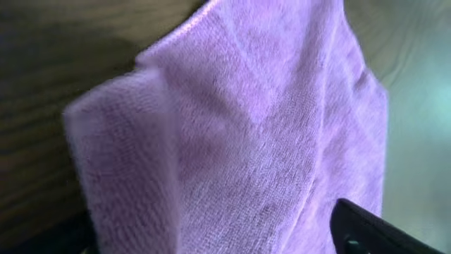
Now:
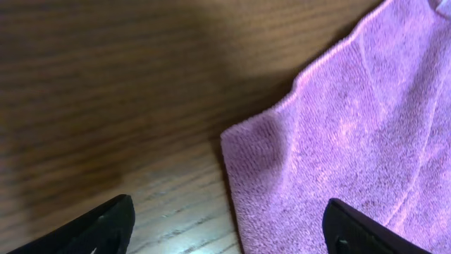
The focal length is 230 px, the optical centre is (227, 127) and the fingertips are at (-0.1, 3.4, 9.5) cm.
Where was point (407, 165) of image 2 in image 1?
[306, 152]
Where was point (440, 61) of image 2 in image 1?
[321, 35]
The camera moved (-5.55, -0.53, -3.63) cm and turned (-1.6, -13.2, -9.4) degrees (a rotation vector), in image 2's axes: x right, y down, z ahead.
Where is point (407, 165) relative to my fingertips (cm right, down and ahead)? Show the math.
In image 1: (306, 152)
Lens distortion: small
With the camera's turn undone = (306, 152) rotated by (1.6, 13.2, 9.4) degrees = (365, 167)
Parallax in x = 365 − 407 = -42 px
Pixels from centre = 365 − 227 = 138 px
Depth = (focal length × move right − pixels from centre × move ahead) ÷ parallax = (230 × (-5.55) − 138 × (-3.63)) ÷ (-42) = (-1276.5 − (-500.94)) ÷ (-42) = -775.56 ÷ (-42) = 18.5 cm
Right of the camera ≈ 14.7 cm
Down from the camera ≈ 3.1 cm
Offset = (right, down, depth) − fingertips = (14.7, 3.1, 18.5) − (-0.1, 3.4, 9.5) = (14.8, -0.3, 9.0) cm
Between the fingers? no
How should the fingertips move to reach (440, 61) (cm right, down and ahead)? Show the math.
In image 1: (321, 35)
Lens distortion: small, but the parallax is too slight for a reliable depth
Depth by eye ≈ 19.3 cm
Right of the camera ≈ 18.2 cm
Down from the camera ≈ -5.6 cm
Offset = (right, down, depth) − fingertips = (18.2, -5.6, 19.3) − (-0.1, 3.4, 9.5) = (18.3, -9.0, 9.8) cm
Between the fingers? no
